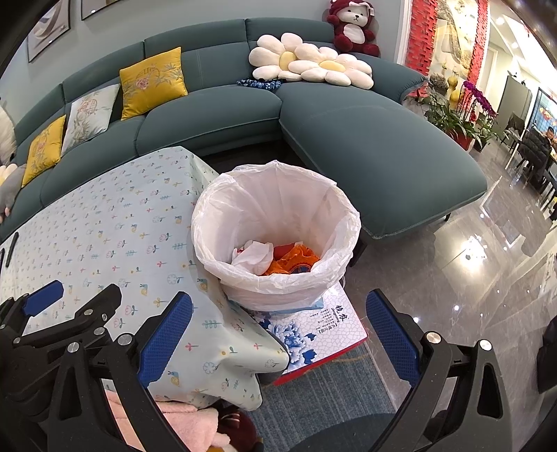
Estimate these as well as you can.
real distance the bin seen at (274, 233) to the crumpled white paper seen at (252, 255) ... 9.7 cm
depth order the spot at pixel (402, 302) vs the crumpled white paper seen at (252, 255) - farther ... the spot at pixel (402, 302)
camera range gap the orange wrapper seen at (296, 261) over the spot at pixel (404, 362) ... 37.1 cm
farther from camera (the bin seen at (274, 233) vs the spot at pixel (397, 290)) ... the spot at pixel (397, 290)
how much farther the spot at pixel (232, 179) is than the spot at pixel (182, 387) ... 18.2 cm
